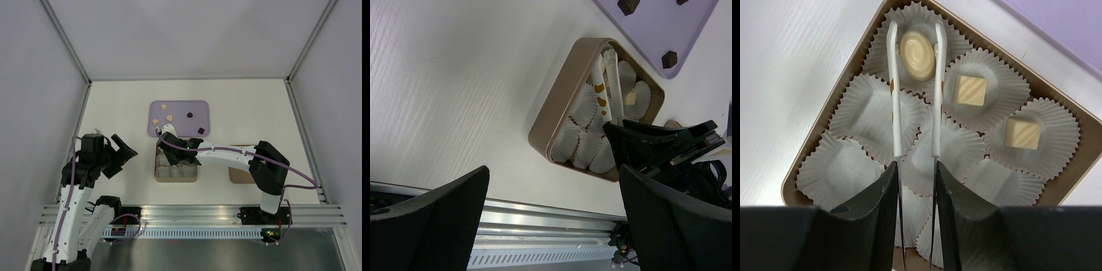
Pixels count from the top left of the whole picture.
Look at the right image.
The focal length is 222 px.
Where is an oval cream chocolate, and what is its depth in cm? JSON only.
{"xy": [916, 54], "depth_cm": 17.4}
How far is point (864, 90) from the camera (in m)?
0.192
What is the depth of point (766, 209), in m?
0.035
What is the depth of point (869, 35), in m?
0.153
